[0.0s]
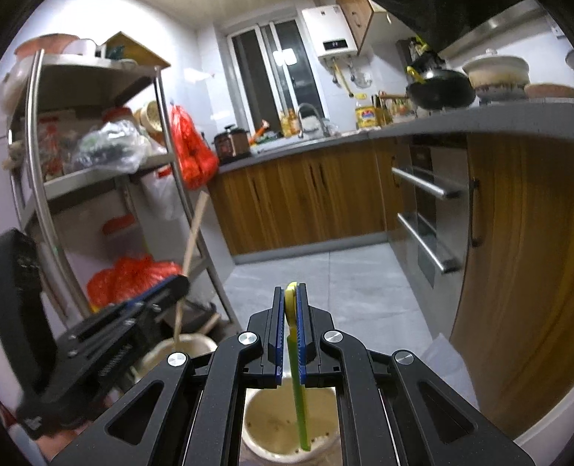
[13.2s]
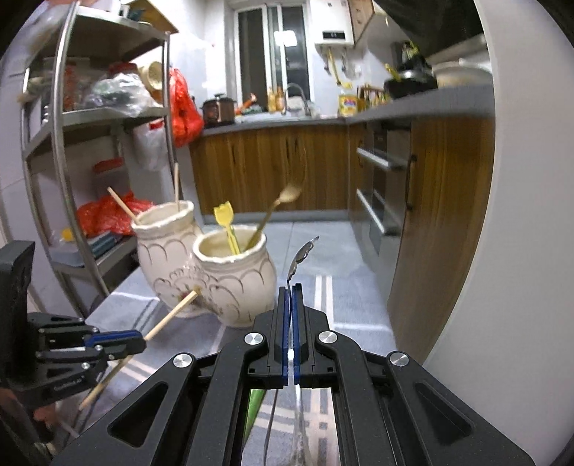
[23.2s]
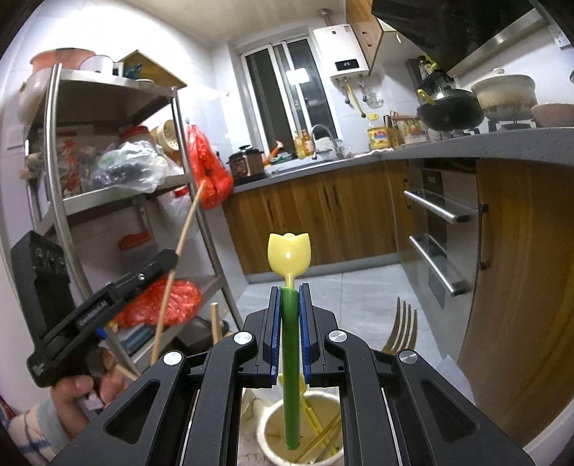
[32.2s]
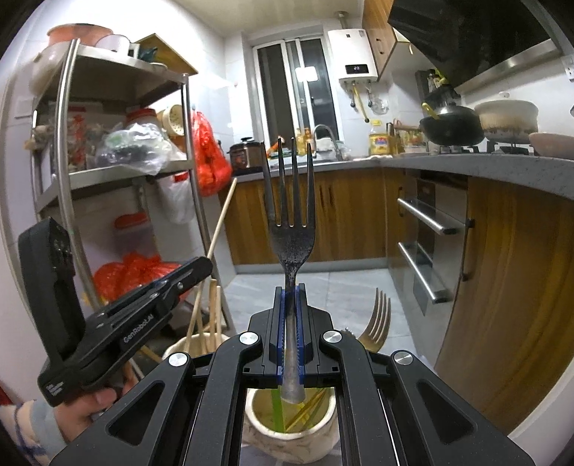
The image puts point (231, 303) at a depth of 56.7 in.
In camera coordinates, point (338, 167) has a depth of 56.3 in.
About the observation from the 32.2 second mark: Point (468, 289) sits 15.6 in from the camera.
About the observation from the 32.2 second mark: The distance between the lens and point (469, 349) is 13.7 in.
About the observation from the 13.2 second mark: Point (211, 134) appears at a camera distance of 60.2 in.
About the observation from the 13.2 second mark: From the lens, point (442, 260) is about 14.6 in away.
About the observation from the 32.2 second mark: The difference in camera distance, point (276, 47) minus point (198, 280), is 64.9 in.
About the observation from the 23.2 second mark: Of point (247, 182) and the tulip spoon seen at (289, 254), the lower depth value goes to the tulip spoon seen at (289, 254).
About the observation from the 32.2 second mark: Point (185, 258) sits 48.9 in from the camera.
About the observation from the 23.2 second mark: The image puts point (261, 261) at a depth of 68.6 in.
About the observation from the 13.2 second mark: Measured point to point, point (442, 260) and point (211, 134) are 64.7 in apart.
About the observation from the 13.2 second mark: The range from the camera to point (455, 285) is 12.4 in.
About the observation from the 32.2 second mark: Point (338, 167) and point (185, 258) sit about 43.7 in from each other.
